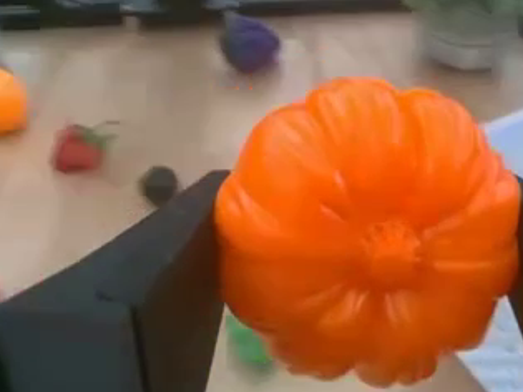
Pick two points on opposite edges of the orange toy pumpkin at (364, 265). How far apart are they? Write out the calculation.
Real span: about 5.1 cm
Opposite edges: (361, 379), (370, 76)
Apparent span = sqrt((370 - 361)^2 + (379 - 76)^2) = 303 px
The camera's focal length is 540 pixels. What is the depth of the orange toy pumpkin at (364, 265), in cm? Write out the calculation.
Distance from the camera = focal length * real span / apparent span = 540 * 5.1 / 303 = 9.1 cm
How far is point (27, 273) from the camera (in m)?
0.309
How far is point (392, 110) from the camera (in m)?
0.090
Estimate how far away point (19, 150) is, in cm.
40.7
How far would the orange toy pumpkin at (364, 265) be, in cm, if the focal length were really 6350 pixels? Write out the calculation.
Distance from the camera = focal length * real span / apparent span = 6350 * 5.1 / 303 = 106.9 cm
